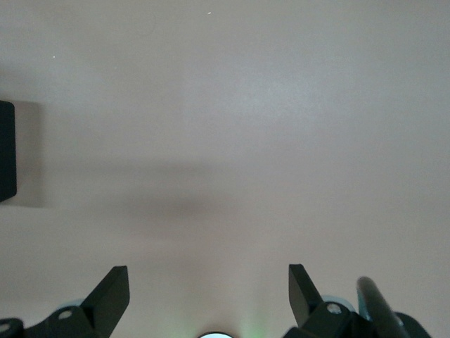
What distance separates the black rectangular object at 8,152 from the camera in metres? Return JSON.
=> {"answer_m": 0.611}
